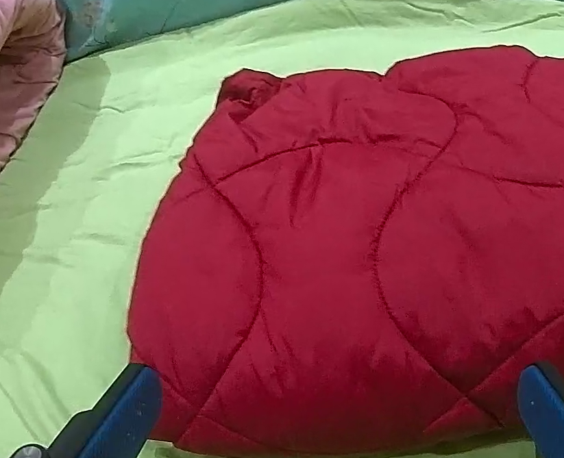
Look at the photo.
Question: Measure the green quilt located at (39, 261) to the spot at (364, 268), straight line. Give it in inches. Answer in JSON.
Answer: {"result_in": 13.9}

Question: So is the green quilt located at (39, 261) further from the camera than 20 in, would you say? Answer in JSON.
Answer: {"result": false}

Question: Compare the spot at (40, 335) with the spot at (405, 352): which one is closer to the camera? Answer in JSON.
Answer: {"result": "spot at (405, 352)"}

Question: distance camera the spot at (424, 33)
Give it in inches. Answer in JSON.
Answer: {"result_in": 21.7}

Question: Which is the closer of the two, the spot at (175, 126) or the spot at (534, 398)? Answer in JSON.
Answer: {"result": "spot at (534, 398)"}

